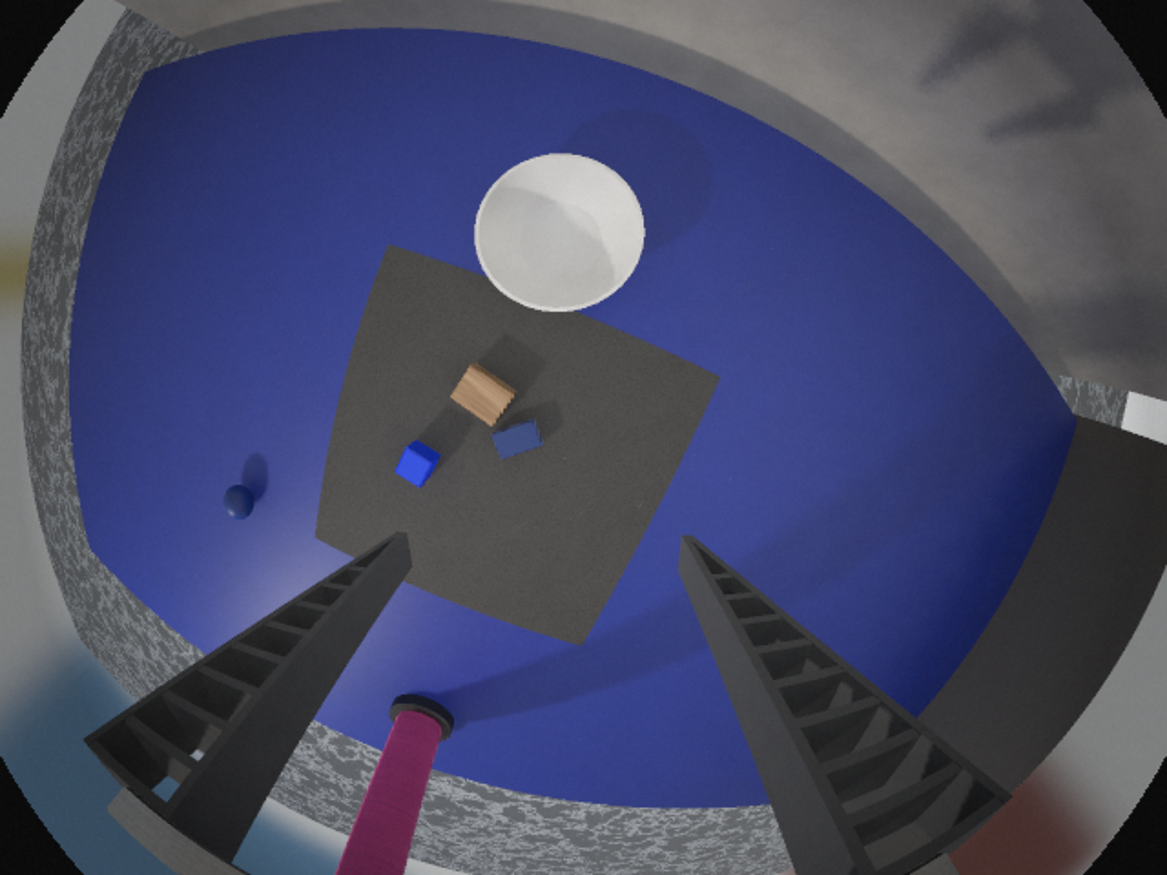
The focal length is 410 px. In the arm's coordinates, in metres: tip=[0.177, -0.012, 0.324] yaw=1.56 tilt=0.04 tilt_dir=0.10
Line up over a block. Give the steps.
Block: at (516, 438)
Going straight down, the gripper lands at: (565, 403)
Error right in the image ≈ -0.040 m
Error up in the image ≈ -0.026 m
Image right, in the arm's axes = (cos(yaw), sin(yaw)) = (cos(1.56), sin(1.56)) = (0.011, 1.000)
Image up, in the arm's axes = (-sin(yaw), cos(yaw)) = (-1.000, 0.011)
Move = error right * image right + error up * image up = -0.040 * (0.011, 1.000) + (-0.026) * (-1.000, 0.011) = (0.026, -0.040) m
New position = tip + move = (0.177, -0.012) + (0.026, -0.040) = (0.203, -0.052) m
Length of the move = sqrt(0.026^2 + (-0.040)^2) = 0.048 m
Lined up before the move (within 0.02 m)? 0.048 >= 0.02, so no
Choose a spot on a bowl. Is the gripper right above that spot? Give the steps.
Bowl: at (558, 232)
Going straight down, the gripper lands at: (565, 403)
Error right in the image ≈ -0.005 m
Error up in the image ≈ 0.145 m
Image right, in the arm's axes = (cos(yaw), sin(yaw)) = (cos(1.56), sin(1.56)) = (0.011, 1.000)
Image up, in the arm's axes = (-sin(yaw), cos(yaw)) = (-1.000, 0.011)
Move = error right * image right + error up * image up = -0.005 * (0.011, 1.000) + 0.145 * (-1.000, 0.011) = (-0.145, -0.003) m
New position = tip + move = (0.177, -0.012) + (-0.145, -0.003) = (0.032, -0.015) m
Length of the move = sqrt((-0.145)^2 + (-0.003)^2) = 0.145 m
Lined up (within 0.02 m)? 0.145 >= 0.02, so no
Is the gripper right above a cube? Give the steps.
Cube: at (418, 463)
Going straight down, the gripper lands at: (565, 403)
Error right in the image ≈ -0.126 m
Error up in the image ≈ -0.045 m
Image right, in the arm's axes = (cos(yaw), sin(yaw)) = (cos(1.56), sin(1.56)) = (0.011, 1.000)
Image up, in the arm's axes = (-sin(yaw), cos(yaw)) = (-1.000, 0.011)
Move = error right * image right + error up * image up = -0.126 * (0.011, 1.000) + (-0.045) * (-1.000, 0.011) = (0.044, -0.126) m
New position = tip + move = (0.177, -0.012) + (0.044, -0.126) = (0.221, -0.138) m
Length of the move = sqrt(0.044^2 + (-0.126)^2) = 0.133 m
Lined up (within 0.02 m)? 0.133 >= 0.02, so no
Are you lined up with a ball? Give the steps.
Ball: at (237, 502)
Going straight down, the gripper lands at: (565, 403)
Error right in the image ≈ -0.360 m
Error up in the image ≈ -0.092 m
Image right, in the arm's axes = (cos(yaw), sin(yaw)) = (cos(1.56), sin(1.56)) = (0.011, 1.000)
Image up, in the arm's axes = (-sin(yaw), cos(yaw)) = (-1.000, 0.011)
Move = error right * image right + error up * image up = -0.360 * (0.011, 1.000) + (-0.092) * (-1.000, 0.011) = (0.088, -0.361) m
New position = tip + move = (0.177, -0.012) + (0.088, -0.361) = (0.265, -0.373) m
Length of the move = sqrt(0.088^2 + (-0.361)^2) = 0.372 m
Lined up (within 0.02 m)? 0.372 >= 0.02, so no
